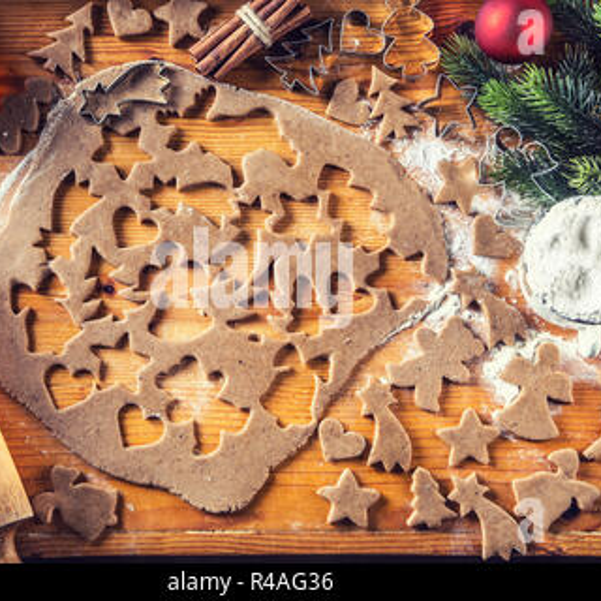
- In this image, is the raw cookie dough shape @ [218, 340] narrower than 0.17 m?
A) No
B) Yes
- A
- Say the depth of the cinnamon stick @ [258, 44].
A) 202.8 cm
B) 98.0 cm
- B
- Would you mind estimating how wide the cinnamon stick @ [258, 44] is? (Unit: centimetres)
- 1.0 cm.
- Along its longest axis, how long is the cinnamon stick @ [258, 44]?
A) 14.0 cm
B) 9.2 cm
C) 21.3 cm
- B
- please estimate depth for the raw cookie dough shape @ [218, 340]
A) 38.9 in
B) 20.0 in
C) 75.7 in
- A
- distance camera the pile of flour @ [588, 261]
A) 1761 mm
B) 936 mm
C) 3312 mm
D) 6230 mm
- B
